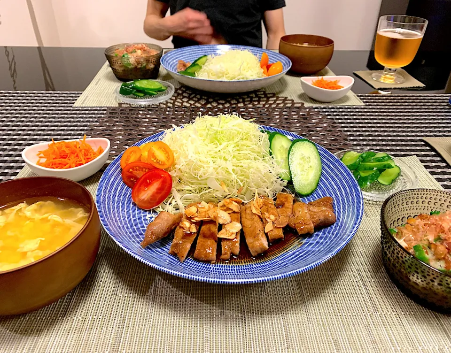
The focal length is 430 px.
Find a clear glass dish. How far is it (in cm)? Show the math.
Location: (386, 189)
Edge pixels: (334, 154), (416, 187)
Apparent span = √((416 − 334)² + (187 − 154)²) = 88 px
Actual span ≈ 9.9 cm
Depth = focal length × actual span / apparent span = 430 × 9.9 / 88 = 48.4 cm
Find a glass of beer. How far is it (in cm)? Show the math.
Location: (397, 44)
Edge pixels: (383, 82), (408, 16)
Apparent span = √((408 − 383)² + (82 − 16)²) = 71 px
Actual span ≈ 12.3 cm
Depth = focal length × actual span / apparent span = 430 × 12.3 / 71 = 74.5 cm
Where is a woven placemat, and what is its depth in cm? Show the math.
Location: (280, 87)
Edge pixels: (85, 89), (362, 103)
Apparent span = √((362 − 85)² + (103 − 89)²) = 277 px
Actual span ≈ 47.1 cm
Depth = focal length × actual span / apparent span = 430 × 47.1 / 277 = 73.1 cm
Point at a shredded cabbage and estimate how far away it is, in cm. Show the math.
Location: (220, 161)
Edge pixels: (171, 167), (274, 159)
Apparent span = √((274 − 171)² + (167 − 159)²) = 103 px
Actual span ≈ 11.5 cm
Depth = focal length × actual span / apparent span = 430 × 11.5 / 103 = 48.0 cm
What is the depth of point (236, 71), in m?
0.71
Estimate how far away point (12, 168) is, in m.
0.50
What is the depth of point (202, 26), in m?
0.87
